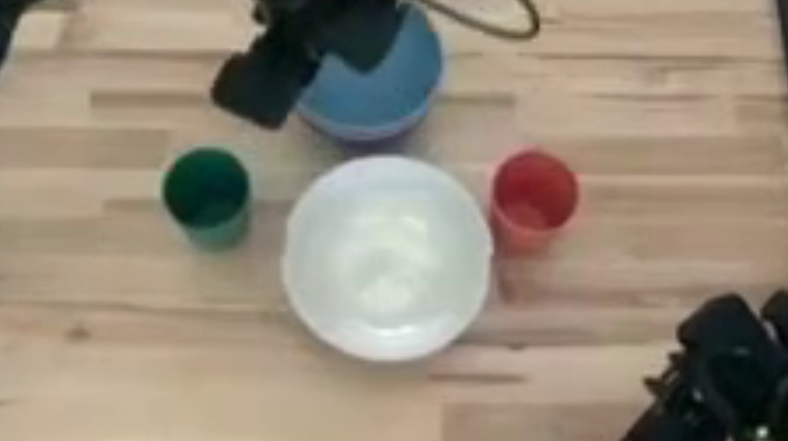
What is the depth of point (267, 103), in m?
0.835
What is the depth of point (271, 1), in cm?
81.8
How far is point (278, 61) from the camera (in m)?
0.857
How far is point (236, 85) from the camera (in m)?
0.843
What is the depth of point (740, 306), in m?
0.806
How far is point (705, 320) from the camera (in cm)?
79.6
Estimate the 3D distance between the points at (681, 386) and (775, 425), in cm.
8.4
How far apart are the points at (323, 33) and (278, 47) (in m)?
0.046
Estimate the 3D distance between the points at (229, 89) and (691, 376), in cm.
39.4
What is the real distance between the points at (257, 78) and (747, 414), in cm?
43.1
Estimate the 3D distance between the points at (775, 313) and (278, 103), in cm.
41.2
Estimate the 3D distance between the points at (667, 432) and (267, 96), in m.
0.379
